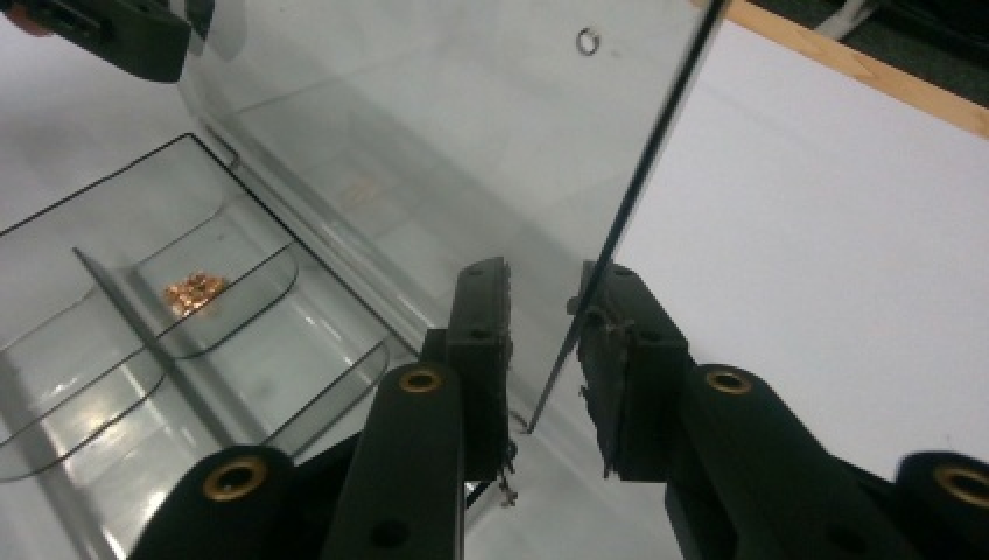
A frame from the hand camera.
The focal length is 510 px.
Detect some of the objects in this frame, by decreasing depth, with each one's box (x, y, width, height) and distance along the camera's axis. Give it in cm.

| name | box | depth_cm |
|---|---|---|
| small metal ring | [707, 371, 46, 23] | 9.1 |
| small metal ring | [399, 369, 44, 25] | 9.1 |
| small metal ring | [933, 464, 56, 45] | 7.2 |
| small metal ring | [203, 455, 65, 47] | 7.1 |

